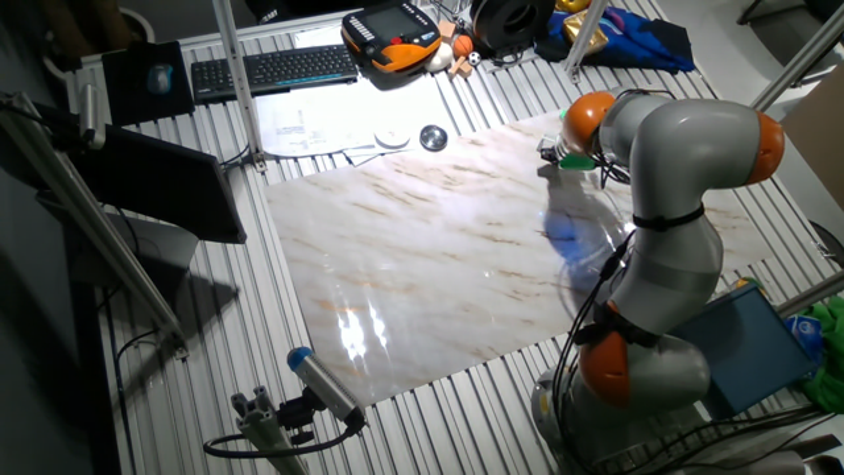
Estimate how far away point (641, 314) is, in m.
0.94
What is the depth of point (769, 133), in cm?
84.8
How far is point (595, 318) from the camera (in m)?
1.01
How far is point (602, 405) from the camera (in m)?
0.99
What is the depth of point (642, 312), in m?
0.94
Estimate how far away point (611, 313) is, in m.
0.98
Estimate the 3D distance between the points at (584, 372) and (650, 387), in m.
0.10
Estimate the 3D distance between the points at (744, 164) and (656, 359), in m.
0.33
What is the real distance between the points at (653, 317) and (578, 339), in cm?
14.1
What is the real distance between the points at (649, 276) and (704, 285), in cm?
8.1
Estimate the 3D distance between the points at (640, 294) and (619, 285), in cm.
5.4
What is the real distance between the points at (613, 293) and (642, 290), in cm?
6.3
